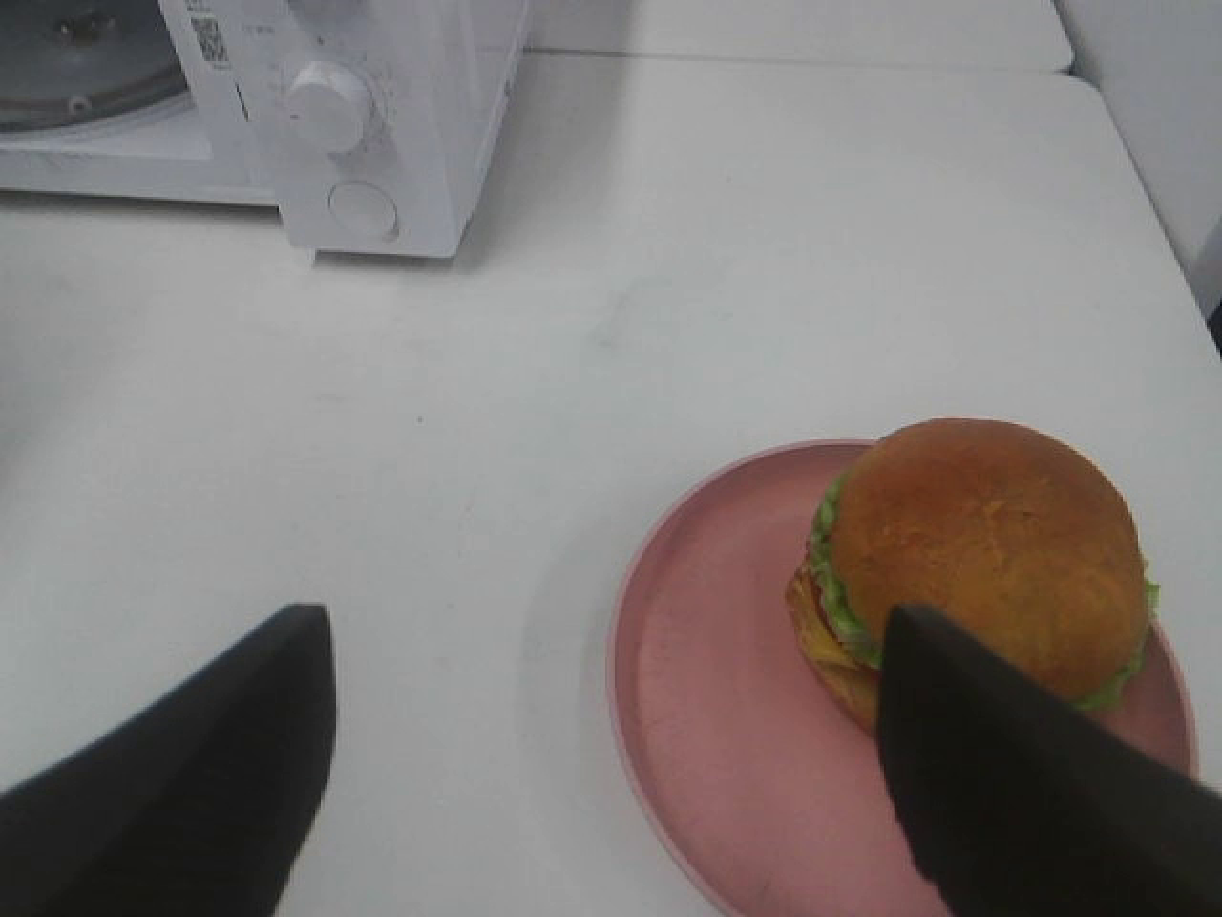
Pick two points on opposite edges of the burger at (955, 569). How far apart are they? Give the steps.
Physical size ~ 12.6 cm
Opposite edges: (789, 585), (1143, 553)
Size in the image = sqrt((1143 - 789)**2 + (585 - 553)**2) = 355 px
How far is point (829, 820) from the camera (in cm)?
33.7
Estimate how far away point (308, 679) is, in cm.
10.7
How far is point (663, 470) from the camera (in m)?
0.445
